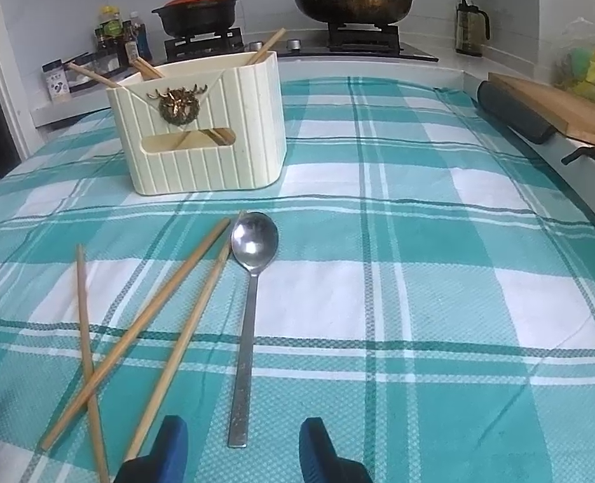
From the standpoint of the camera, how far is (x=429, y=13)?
1.125 meters

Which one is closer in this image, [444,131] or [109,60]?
[444,131]

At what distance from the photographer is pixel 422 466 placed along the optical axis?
0.151 m

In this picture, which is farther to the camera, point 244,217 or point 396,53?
point 396,53

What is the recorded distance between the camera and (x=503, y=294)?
24.6cm

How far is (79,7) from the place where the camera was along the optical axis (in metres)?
0.966

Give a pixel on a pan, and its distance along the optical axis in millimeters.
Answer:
(353, 5), 826 millimeters

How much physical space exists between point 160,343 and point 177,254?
9.6cm

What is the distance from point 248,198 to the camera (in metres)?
0.369

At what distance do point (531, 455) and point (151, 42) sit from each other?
4.938 feet

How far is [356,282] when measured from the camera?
260 millimetres

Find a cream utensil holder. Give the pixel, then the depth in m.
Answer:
(207, 132), 0.353 m

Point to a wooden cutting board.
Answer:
(579, 119)

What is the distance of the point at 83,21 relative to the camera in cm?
100.0

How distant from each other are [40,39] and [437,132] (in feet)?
3.334

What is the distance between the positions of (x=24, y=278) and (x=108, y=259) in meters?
0.089

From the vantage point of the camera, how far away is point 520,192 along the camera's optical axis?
37.7cm

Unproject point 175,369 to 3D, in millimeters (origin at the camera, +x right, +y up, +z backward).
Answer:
(-67, -69, -199)

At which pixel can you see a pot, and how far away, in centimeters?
[198, 14], 89.9 centimeters

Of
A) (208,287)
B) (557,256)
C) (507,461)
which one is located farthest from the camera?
(557,256)

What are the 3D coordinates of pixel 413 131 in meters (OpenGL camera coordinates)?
(0.164, 0.160, -0.521)

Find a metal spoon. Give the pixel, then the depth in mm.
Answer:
[248, 316], 237 mm
